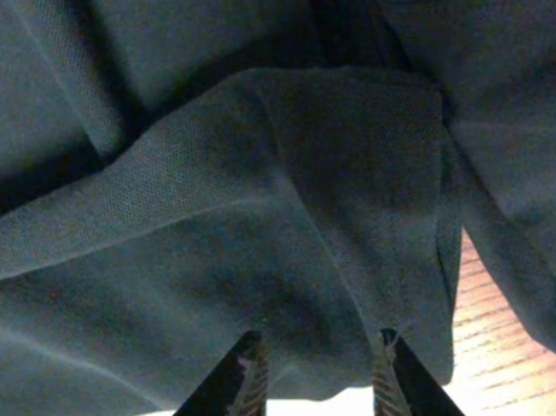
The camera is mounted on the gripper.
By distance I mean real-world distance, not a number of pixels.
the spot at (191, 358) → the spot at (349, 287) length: 2.6 in.
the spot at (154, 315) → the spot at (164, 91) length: 2.9 in.
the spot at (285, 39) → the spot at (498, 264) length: 3.8 in.
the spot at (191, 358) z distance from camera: 6.3 in.
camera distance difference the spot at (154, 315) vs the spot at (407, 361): 3.1 in.
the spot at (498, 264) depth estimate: 5.6 in.
